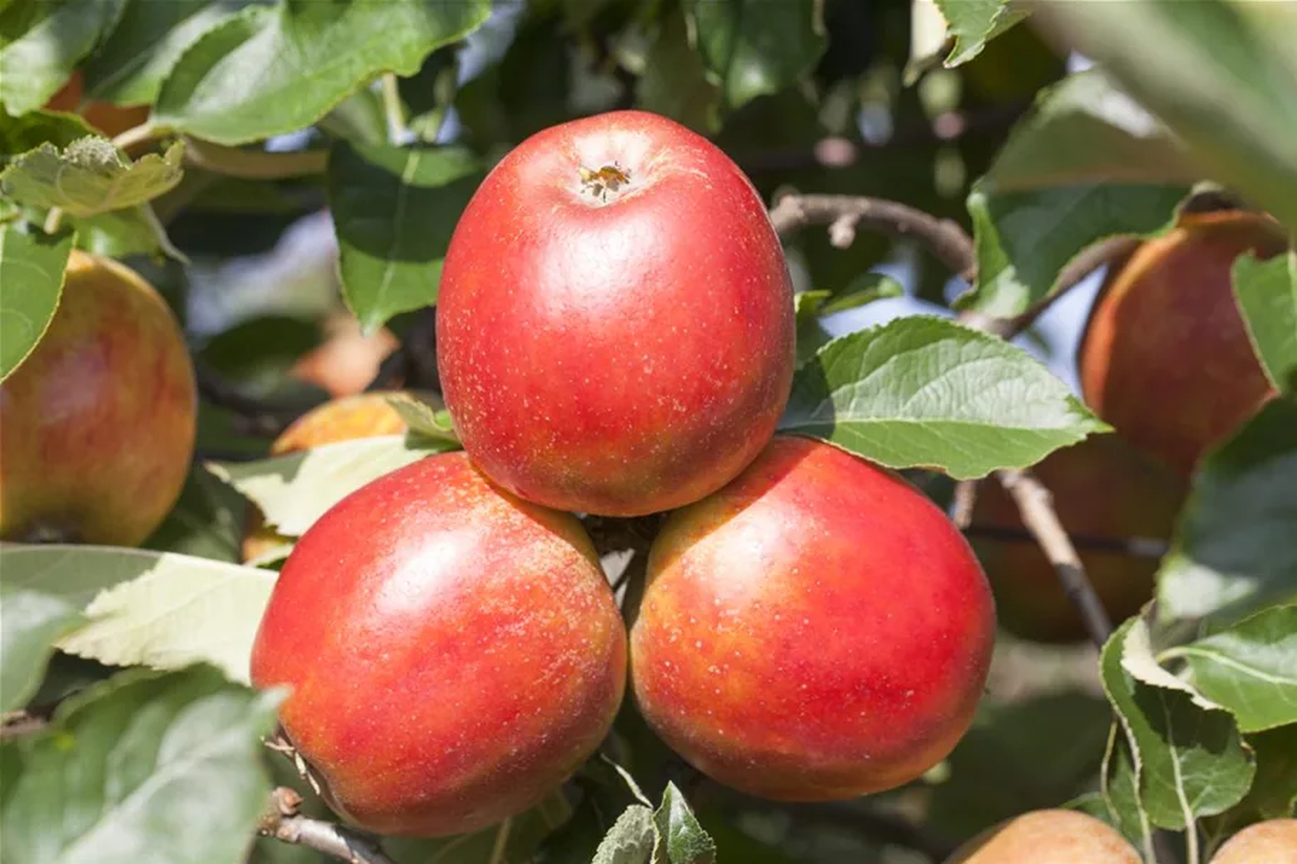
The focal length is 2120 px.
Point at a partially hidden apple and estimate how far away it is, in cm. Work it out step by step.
Location: (614, 319)
Opposite edges: (608, 513), (622, 111)
Apparent size = sqrt((622 - 608)^2 + (513 - 111)^2) = 402 px
Physical size: about 7.4 cm
Distance from the camera = focal length * physical size / apparent size = 2120 * 7.4 / 402 = 39.0 cm
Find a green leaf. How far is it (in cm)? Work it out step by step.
Location: (934, 399)
Opposite edges: (795, 385), (1105, 427)
Apparent size = sqrt((1105 - 795)^2 + (427 - 385)^2) = 313 px
Physical size: about 6.5 cm
Distance from the camera = focal length * physical size / apparent size = 2120 * 6.5 / 313 = 44.0 cm
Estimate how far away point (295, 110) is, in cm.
46.3
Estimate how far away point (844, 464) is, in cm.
41.7
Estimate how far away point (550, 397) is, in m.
0.389
